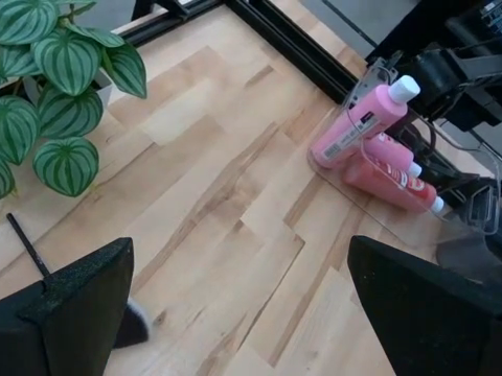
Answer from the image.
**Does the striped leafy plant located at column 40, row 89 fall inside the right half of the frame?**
no

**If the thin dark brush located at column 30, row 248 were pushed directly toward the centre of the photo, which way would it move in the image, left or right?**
right

